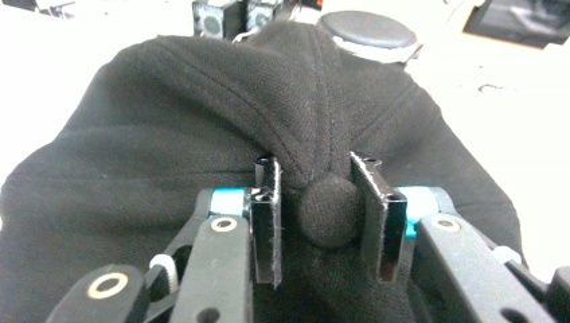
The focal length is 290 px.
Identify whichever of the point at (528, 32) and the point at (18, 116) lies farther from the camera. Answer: point at (528, 32)
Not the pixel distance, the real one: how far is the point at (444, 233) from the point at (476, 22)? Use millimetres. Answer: 2394
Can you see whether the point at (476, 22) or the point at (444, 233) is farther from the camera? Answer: point at (476, 22)
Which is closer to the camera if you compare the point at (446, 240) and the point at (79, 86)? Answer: point at (446, 240)
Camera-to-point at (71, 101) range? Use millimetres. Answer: 233
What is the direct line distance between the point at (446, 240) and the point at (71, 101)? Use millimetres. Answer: 275
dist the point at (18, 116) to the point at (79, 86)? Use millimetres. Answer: 51
